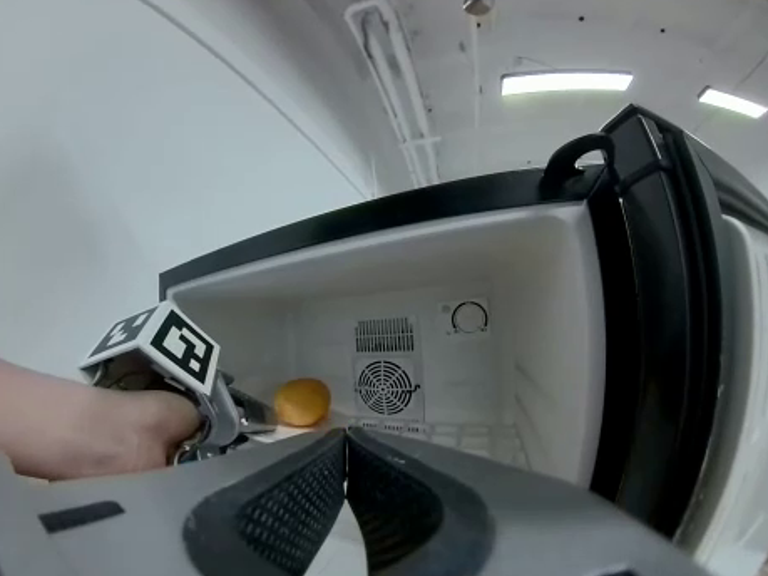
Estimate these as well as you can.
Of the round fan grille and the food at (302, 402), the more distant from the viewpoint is the round fan grille.
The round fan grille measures 8.1 cm across.
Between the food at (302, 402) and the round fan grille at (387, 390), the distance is 11.7 cm.
